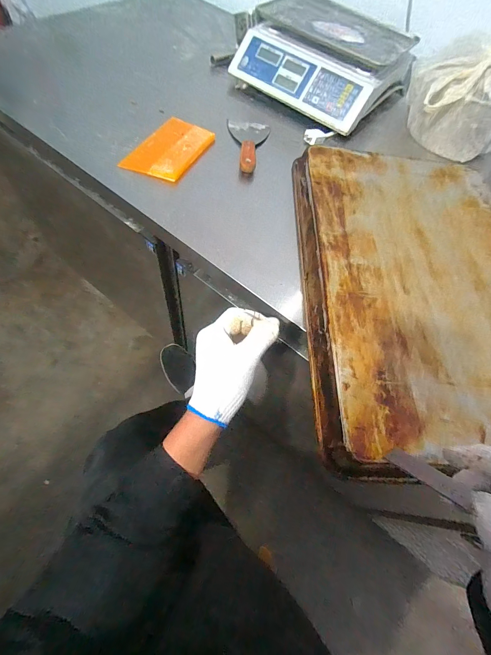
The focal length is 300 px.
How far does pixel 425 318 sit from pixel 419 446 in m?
0.175

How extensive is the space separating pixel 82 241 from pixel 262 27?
1.005 metres

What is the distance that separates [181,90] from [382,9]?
1.818 feet

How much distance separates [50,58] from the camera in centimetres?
68.7

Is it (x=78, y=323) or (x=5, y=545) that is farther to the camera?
(x=78, y=323)

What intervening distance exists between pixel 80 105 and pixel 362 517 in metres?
1.470

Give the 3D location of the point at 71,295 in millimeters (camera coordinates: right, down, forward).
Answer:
(-748, -136, 1278)

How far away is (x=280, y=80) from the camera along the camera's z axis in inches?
26.68

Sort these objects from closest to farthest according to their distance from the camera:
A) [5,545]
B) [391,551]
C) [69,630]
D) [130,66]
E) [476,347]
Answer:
1. [69,630]
2. [476,347]
3. [130,66]
4. [5,545]
5. [391,551]

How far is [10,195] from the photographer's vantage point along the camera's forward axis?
1254 mm

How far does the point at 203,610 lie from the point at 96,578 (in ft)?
0.476

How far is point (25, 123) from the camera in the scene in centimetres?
57.1

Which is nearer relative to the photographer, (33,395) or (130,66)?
(130,66)

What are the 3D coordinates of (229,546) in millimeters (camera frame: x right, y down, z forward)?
(-23, 327, 445)

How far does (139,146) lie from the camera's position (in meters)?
0.580

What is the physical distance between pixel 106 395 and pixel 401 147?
3.983ft

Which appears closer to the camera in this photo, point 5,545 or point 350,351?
point 350,351

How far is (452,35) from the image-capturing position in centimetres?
73.1

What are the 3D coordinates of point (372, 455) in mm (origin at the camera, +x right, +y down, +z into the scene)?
(135, 137, 318)

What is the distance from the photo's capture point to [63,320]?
122.1 centimetres

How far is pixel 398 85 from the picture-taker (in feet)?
2.469

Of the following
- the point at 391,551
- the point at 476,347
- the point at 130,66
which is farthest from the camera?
the point at 391,551

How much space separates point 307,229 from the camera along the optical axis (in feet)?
1.641
